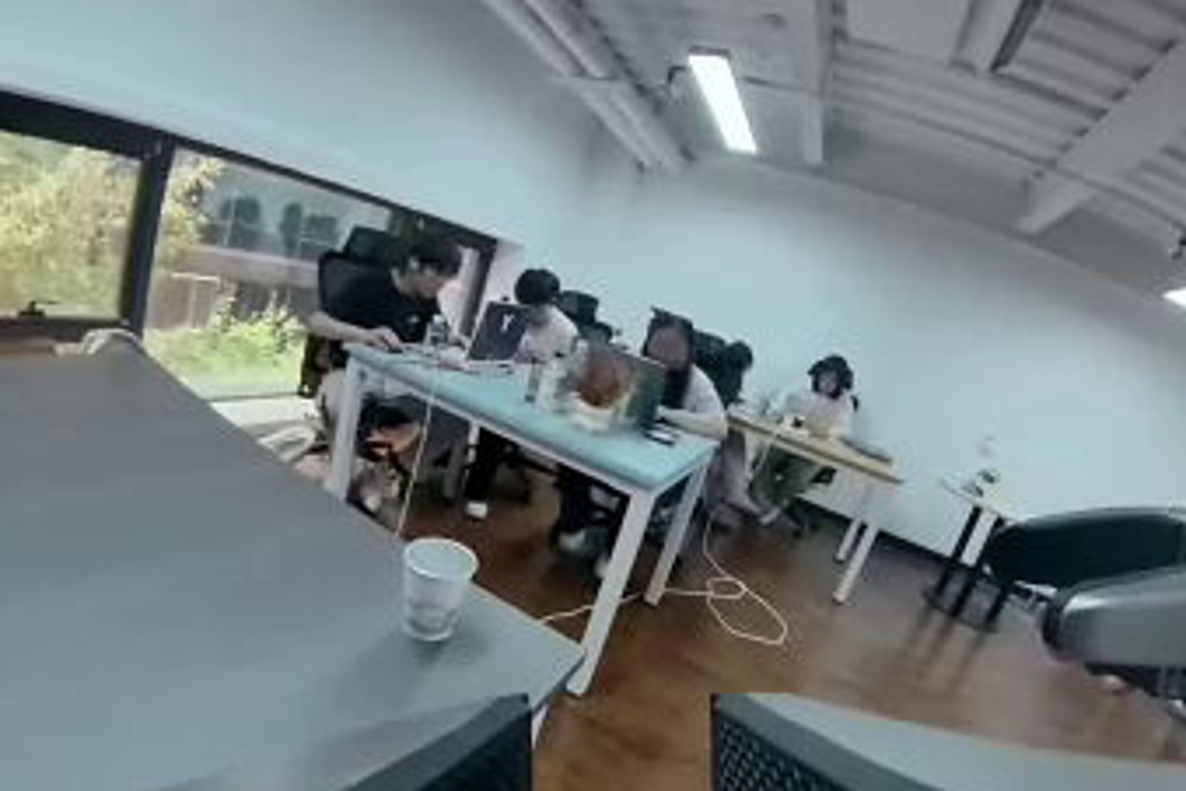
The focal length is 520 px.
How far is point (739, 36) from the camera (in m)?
2.903
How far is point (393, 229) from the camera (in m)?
3.083
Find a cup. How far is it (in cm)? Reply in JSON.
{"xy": [439, 586], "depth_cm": 49.7}
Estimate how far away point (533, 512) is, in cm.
272.2
